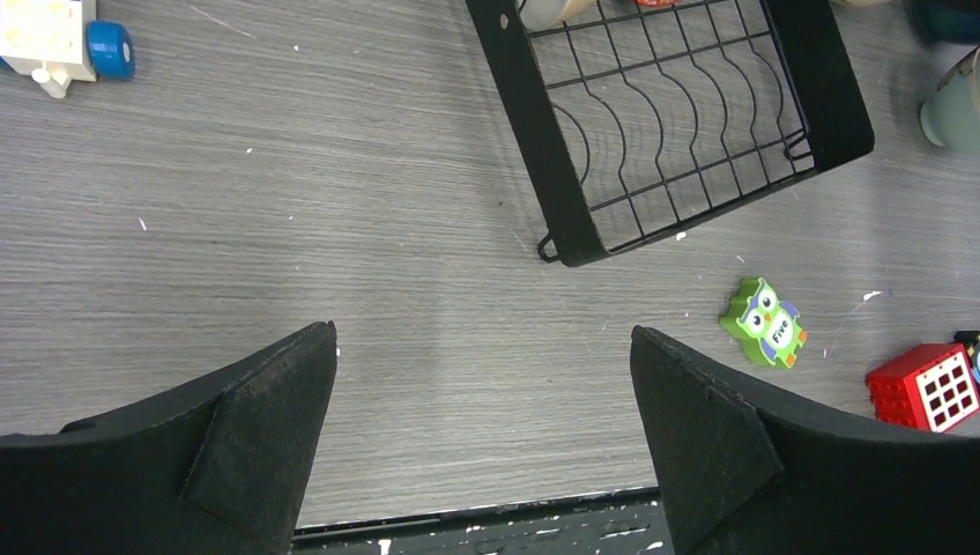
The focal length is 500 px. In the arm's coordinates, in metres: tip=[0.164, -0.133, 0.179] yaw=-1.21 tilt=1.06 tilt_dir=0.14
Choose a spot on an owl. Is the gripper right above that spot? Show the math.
Owl: pixel (765, 323)
Spot straight below the gripper: (380, 348)
Offset right in the image ≈ 0.300 m
Offset up in the image ≈ 0.022 m
Image right, in the arm's axes = (cos(yaw), sin(yaw)) = (cos(-1.21), sin(-1.21)) = (0.353, -0.936)
Image up, in the arm's axes = (-sin(yaw), cos(yaw)) = (0.936, 0.353)
Move = offset right × image right + offset up × image up = 0.300 × (0.353, -0.936) + 0.022 × (0.936, 0.353) = (0.126, -0.273) m
Goal = tip + move = (0.164, -0.133) + (0.126, -0.273) = (0.290, -0.406) m
Distance to move = √(0.126² + (-0.273)²) = 0.301 m
Lined up (within 0.02 m)? 0.301 ≥ 0.02, so no
